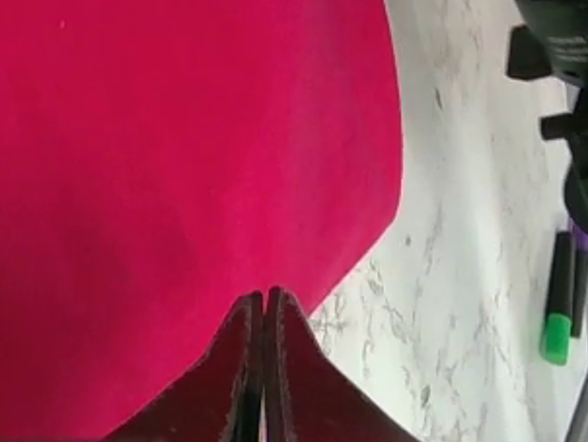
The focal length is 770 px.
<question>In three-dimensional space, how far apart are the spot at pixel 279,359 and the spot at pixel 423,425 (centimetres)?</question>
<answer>29.9</answer>
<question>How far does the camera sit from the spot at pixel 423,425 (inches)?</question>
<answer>15.2</answer>
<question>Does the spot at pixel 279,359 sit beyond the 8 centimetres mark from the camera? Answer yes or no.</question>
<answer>Yes</answer>
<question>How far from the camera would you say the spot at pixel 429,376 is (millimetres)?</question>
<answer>389</answer>
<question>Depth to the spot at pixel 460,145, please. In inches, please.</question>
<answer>16.6</answer>
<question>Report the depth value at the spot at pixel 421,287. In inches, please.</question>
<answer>14.9</answer>
